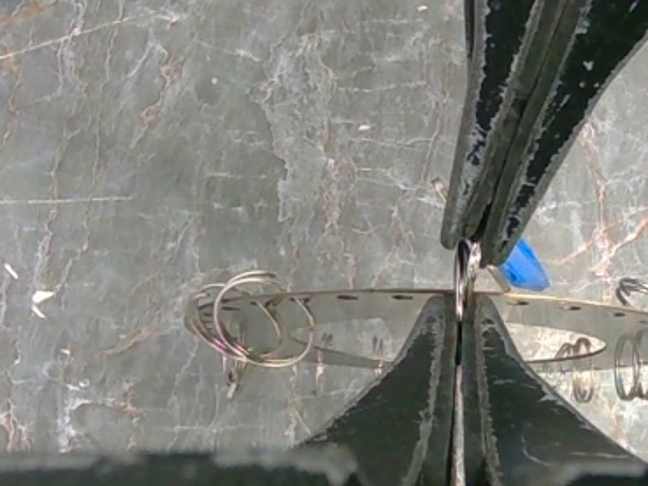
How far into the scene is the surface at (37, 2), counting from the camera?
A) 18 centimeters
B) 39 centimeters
B)
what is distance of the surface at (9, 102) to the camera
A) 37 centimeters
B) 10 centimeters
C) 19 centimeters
A)
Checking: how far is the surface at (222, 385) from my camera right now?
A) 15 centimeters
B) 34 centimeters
B)
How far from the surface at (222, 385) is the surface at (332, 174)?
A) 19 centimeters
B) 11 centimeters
B)
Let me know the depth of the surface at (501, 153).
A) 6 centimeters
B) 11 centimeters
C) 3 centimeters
B)
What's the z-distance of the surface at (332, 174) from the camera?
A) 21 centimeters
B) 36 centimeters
B)
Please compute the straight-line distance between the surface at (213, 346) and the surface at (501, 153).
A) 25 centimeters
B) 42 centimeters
A)
